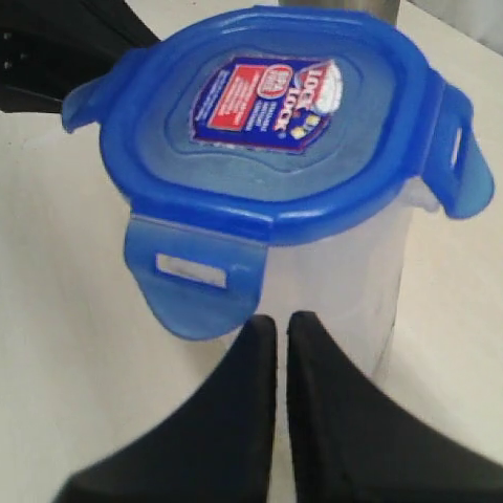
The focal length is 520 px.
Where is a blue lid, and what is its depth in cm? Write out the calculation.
Position in the image: (269, 126)
Opposite edges: (132, 213), (433, 70)
Size in the image = √((433 − 132)² + (213 − 70)²) = 333 px
Real size ≈ 7.9 cm
Depth = focal length × real size ÷ size in the image = 520 × 7.9 ÷ 333 = 12.3 cm
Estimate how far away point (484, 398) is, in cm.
25.4
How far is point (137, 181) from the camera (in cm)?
11.5
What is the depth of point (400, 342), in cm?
27.9
